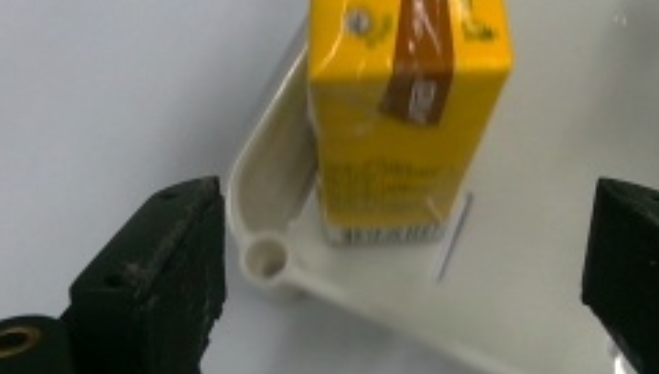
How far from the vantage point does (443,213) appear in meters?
0.190

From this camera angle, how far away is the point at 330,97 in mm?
123

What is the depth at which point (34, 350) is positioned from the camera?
66 mm

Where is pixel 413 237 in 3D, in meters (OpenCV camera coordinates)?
(0.030, 0.018, 0.211)

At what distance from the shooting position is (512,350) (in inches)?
7.89

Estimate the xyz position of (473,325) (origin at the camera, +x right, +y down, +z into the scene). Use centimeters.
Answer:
(5.0, 4.8, 20.4)

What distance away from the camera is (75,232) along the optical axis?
221 millimetres

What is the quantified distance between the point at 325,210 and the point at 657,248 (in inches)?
4.44

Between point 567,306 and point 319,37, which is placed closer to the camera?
point 319,37

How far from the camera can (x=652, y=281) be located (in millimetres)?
83

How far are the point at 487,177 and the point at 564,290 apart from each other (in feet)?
0.160

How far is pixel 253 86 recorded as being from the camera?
0.243 metres

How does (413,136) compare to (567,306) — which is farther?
(567,306)

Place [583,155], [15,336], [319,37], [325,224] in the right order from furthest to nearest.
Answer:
[583,155] > [325,224] > [319,37] > [15,336]

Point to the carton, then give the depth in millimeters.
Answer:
(405,28), 118 millimeters

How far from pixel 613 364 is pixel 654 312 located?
0.132 m

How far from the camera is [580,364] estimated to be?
19.8 centimetres
